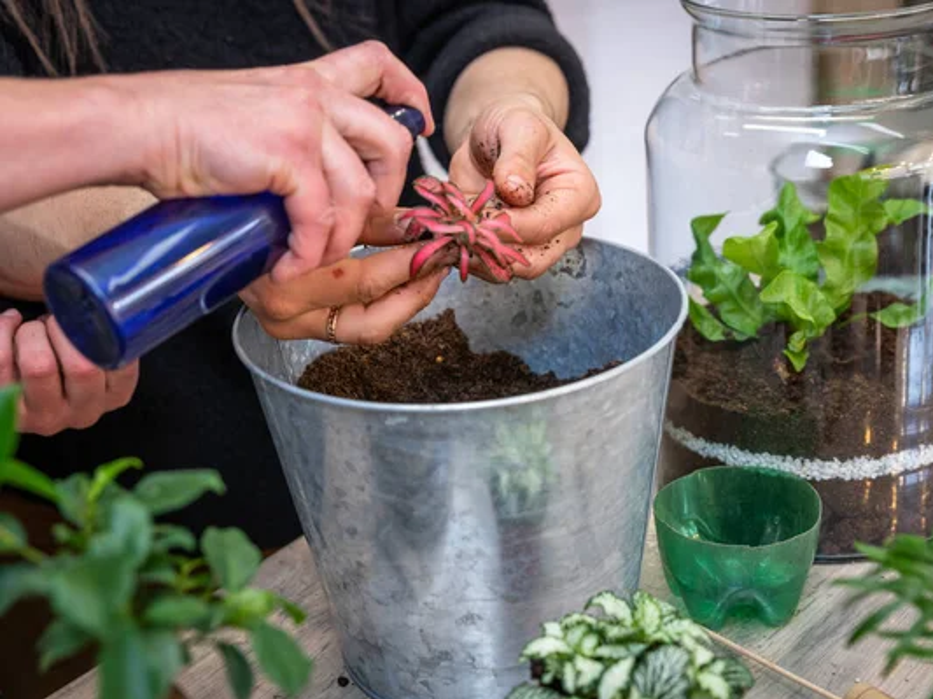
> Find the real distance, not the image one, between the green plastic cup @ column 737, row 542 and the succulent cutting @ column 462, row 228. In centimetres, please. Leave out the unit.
27.1
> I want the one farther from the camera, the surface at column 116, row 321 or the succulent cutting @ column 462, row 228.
succulent cutting @ column 462, row 228
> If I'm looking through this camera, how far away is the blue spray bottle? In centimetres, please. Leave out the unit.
79.3
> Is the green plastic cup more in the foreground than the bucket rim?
No
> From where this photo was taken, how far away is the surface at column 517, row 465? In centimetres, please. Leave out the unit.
87.9
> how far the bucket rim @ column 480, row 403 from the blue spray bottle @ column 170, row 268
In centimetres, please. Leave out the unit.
17.3
